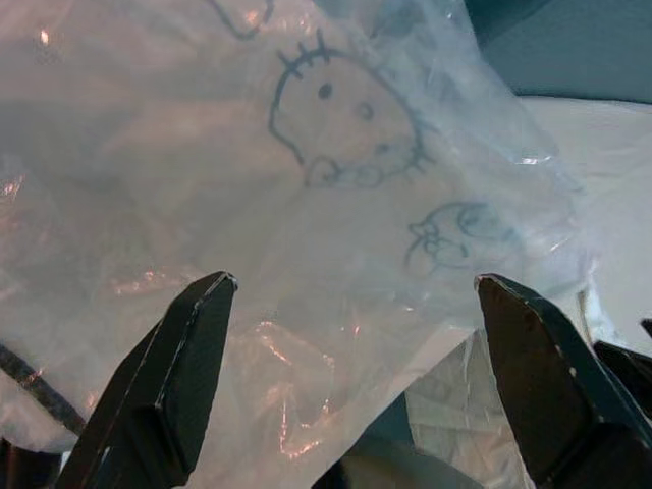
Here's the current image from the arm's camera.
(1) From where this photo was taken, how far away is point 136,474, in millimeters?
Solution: About 68 mm from the camera.
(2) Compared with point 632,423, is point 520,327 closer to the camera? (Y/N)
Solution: N.
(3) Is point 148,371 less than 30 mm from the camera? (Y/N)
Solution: N.
